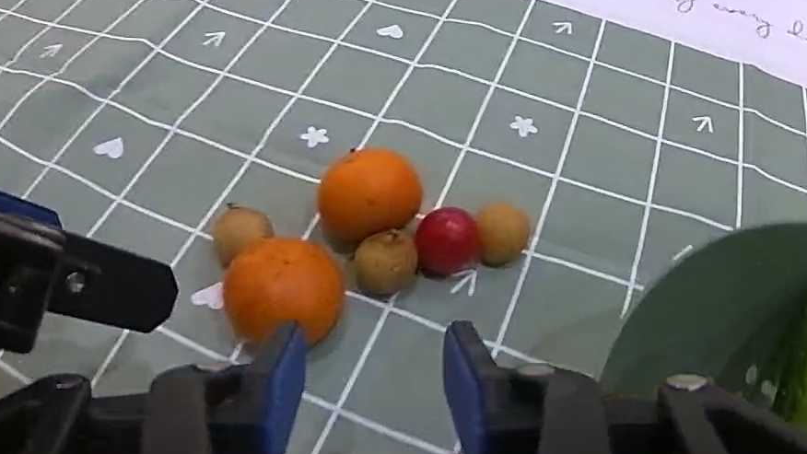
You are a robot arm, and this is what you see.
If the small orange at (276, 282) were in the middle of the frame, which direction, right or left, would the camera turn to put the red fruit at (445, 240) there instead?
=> Right.
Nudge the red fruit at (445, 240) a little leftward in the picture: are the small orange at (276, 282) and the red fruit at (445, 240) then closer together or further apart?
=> Closer together.
